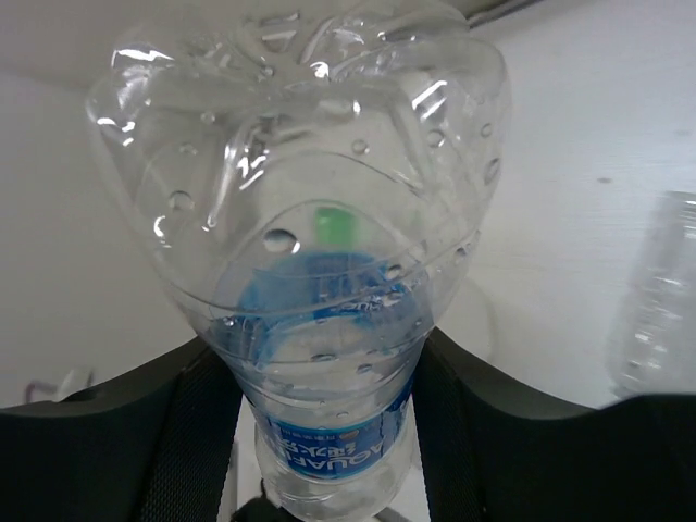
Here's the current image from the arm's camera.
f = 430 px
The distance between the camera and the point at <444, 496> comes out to 0.088 m.
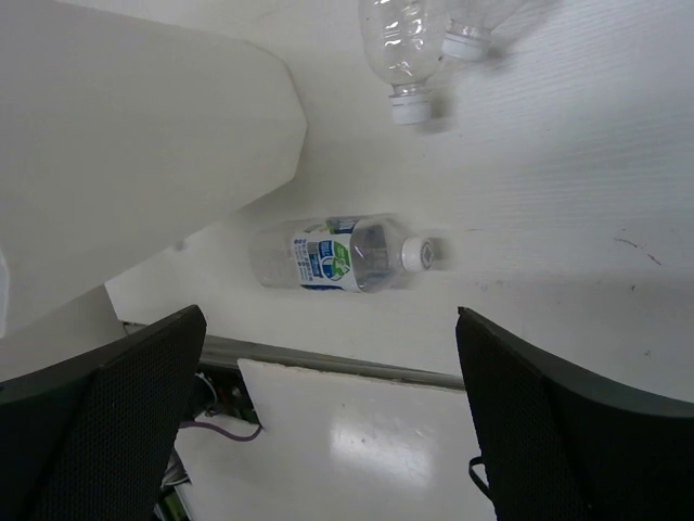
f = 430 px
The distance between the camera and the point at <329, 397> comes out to 0.563 m.
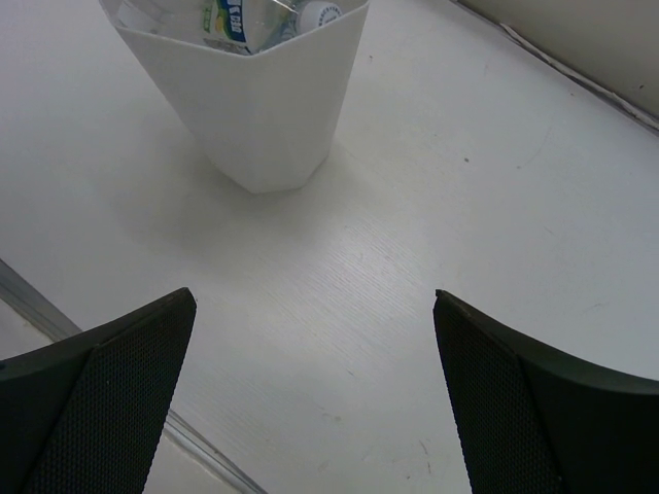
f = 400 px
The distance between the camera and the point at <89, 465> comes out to 0.086 m.
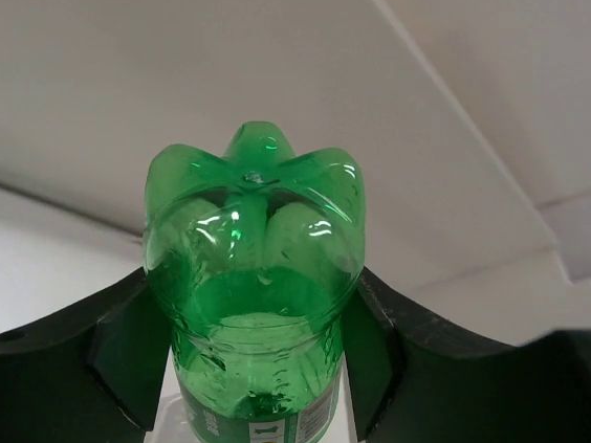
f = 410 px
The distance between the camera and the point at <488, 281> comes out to 0.923 m.
